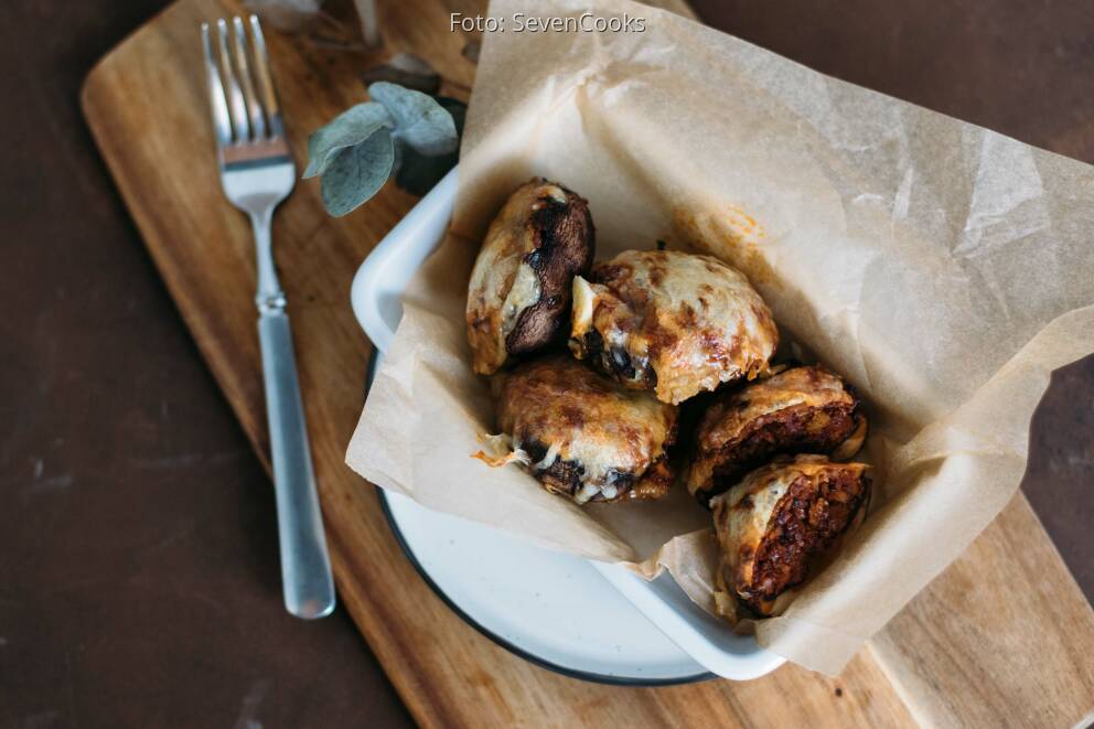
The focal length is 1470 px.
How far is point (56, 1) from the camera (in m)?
0.545
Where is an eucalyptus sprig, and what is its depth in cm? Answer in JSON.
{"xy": [384, 146], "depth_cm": 43.7}
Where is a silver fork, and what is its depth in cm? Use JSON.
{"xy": [259, 196], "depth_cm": 50.3}
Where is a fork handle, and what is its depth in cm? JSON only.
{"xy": [291, 450], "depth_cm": 49.1}
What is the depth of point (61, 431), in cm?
52.9
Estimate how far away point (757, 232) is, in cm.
42.5
